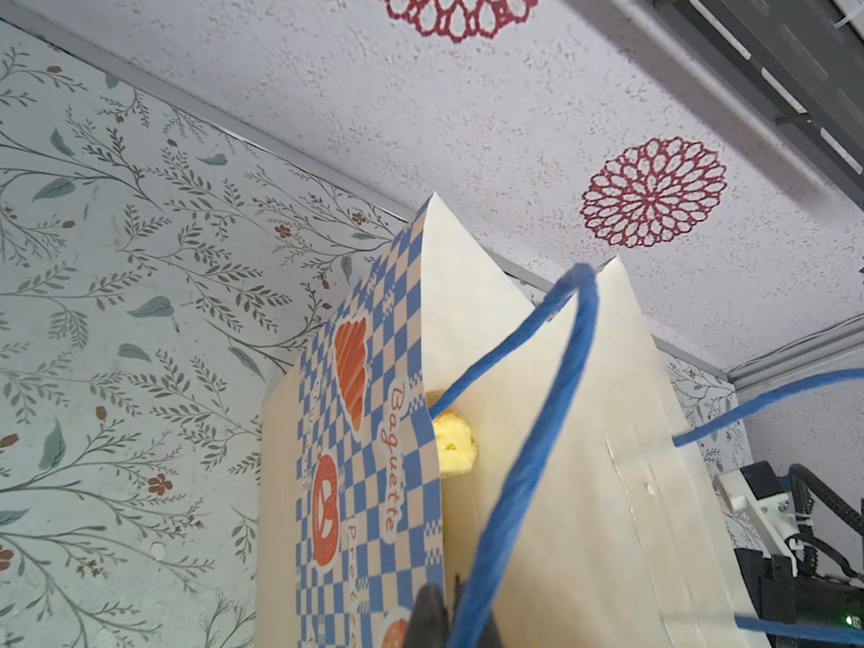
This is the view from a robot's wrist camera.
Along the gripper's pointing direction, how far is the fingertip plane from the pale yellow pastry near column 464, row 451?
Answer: 21.4 centimeters
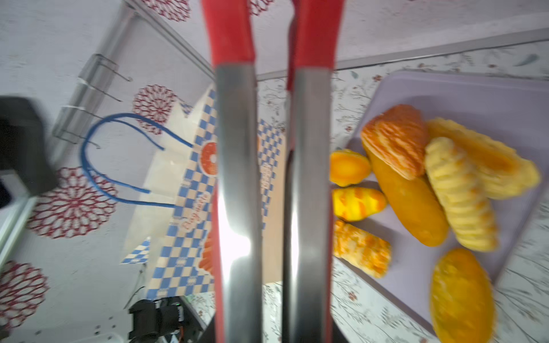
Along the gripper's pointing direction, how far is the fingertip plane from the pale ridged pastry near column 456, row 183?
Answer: 14.0 centimeters
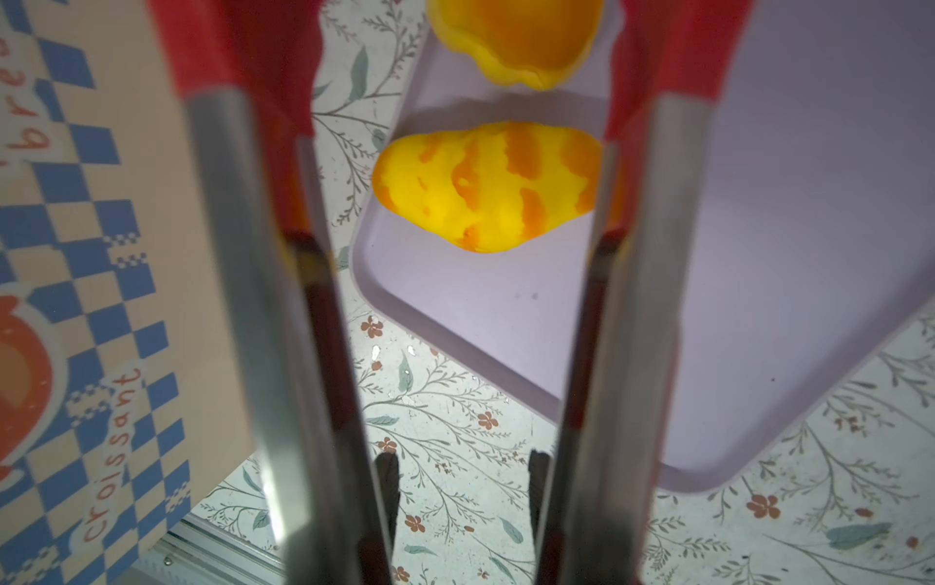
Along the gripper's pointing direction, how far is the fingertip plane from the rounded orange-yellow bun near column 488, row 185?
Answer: 9.5 centimeters
